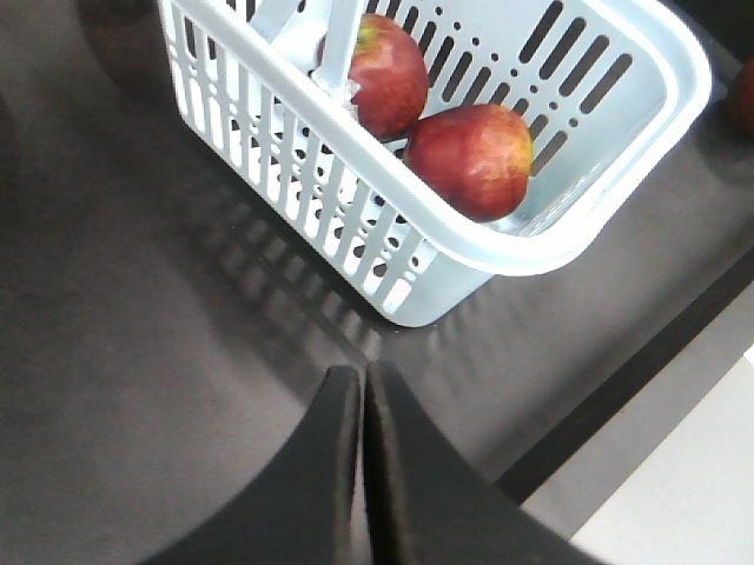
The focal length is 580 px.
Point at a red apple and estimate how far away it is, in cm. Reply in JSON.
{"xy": [473, 152], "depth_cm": 33.8}
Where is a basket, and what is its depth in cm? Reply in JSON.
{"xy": [606, 77], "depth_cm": 34.2}
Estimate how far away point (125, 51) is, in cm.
41.1
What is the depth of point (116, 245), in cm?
34.1
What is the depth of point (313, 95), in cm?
23.2
